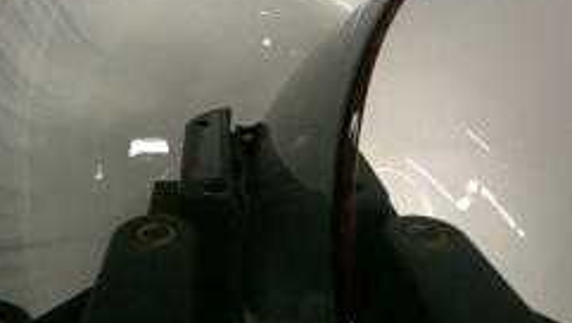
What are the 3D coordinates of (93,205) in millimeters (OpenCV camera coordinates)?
(-44, 10, 113)

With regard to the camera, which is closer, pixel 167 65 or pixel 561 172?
pixel 167 65

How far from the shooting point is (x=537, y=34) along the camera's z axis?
163 millimetres

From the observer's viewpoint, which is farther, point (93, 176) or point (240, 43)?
point (240, 43)

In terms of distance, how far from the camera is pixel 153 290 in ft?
0.199

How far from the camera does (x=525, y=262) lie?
18.3cm

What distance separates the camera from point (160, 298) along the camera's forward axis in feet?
0.196

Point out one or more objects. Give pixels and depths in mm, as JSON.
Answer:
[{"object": "plate", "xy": [103, 79], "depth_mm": 121}]

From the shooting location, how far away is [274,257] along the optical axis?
0.288ft

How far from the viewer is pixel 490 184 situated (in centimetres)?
18.6

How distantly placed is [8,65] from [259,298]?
0.215ft

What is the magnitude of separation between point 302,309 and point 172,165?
0.204ft

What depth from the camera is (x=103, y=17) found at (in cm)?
12.1

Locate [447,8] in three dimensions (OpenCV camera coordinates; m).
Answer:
(0.044, -0.042, 0.147)

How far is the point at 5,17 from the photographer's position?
9.2cm

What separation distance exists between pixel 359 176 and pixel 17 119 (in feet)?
0.222

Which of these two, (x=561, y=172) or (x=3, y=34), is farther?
(x=561, y=172)

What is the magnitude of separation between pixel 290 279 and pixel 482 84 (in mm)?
120
